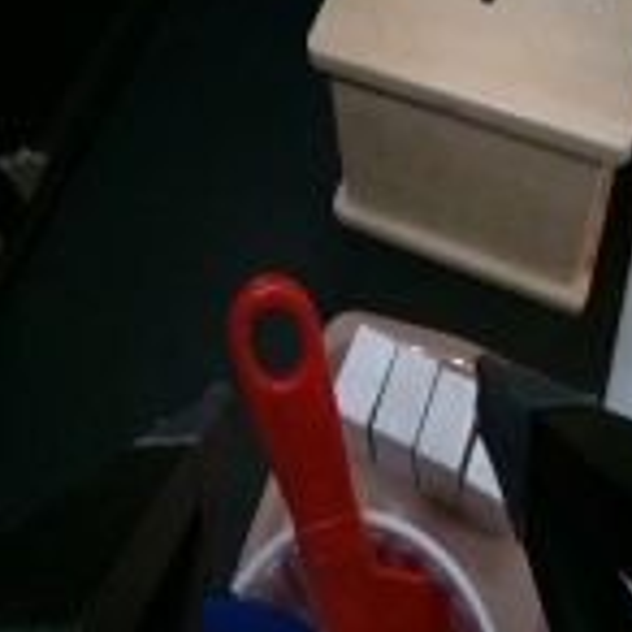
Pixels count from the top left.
- camera-nearest of the red spoon seen at (318, 495) and the spot at (19, 149): The red spoon seen at (318, 495).
- farther one between the spot at (36, 123) and the spot at (560, 19): The spot at (36, 123).
- the spot at (422, 478) observed depth: 0.308 m.
- lens-to-spot at (495, 599) distance: 0.300 m.
- depth at the spot at (383, 396): 0.306 m.
